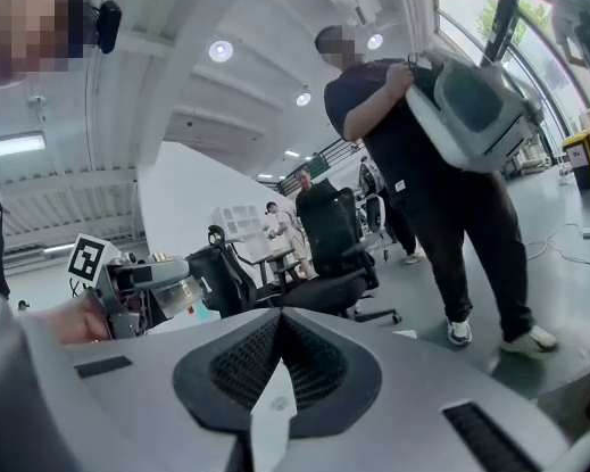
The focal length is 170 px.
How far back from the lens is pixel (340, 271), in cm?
129.6 cm
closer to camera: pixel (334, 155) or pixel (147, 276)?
pixel (147, 276)
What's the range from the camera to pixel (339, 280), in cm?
106.7 cm
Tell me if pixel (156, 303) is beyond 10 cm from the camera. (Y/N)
Y
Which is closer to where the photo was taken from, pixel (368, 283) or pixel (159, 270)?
pixel (159, 270)
